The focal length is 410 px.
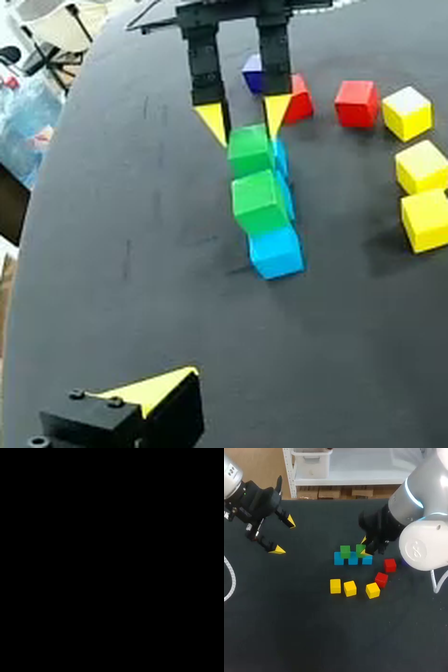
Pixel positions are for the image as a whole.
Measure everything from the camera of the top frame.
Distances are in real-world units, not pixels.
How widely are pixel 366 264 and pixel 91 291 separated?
253mm

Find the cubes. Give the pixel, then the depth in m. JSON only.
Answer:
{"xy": [260, 200], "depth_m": 0.266}

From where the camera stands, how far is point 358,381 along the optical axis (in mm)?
234

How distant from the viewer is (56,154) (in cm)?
54.0

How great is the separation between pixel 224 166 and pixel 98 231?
0.15m

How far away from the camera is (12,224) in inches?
70.12

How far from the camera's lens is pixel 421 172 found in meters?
0.26

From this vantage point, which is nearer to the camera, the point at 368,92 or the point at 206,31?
the point at 206,31

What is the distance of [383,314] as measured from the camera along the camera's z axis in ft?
0.82

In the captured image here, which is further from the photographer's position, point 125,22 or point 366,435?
point 125,22

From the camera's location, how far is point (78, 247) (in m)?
0.41

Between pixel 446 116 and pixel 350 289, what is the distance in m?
0.18

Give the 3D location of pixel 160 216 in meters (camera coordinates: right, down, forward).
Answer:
(-0.061, -0.007, 0.383)

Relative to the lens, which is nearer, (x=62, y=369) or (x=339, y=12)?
(x=62, y=369)

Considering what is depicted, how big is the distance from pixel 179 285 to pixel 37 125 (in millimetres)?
1968

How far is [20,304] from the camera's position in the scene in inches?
16.27

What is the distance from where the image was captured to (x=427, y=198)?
246 mm

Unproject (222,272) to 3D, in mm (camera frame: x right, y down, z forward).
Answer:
(-2, 38, 321)
